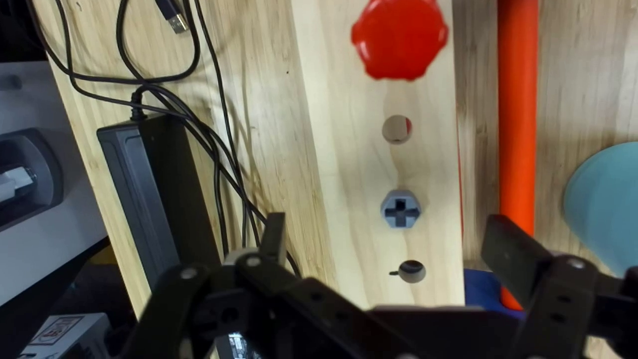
The estimated distance from the wooden board at column 354, row 167 to the adapter at column 167, row 194 is 18.1 centimetres.
The direct distance between the red handle at column 400, row 40 and the grey bolt at column 400, row 209 works out to 10.8 centimetres.
Edge to edge, the grey bolt at column 400, row 209 spans 1.9 centimetres.
Between the red handle at column 400, row 40 and the grey bolt at column 400, row 209, the greater distance from the camera belongs to the grey bolt.
From where the picture was taken, the wooden board at column 354, row 167 is about 18.6 centimetres away.
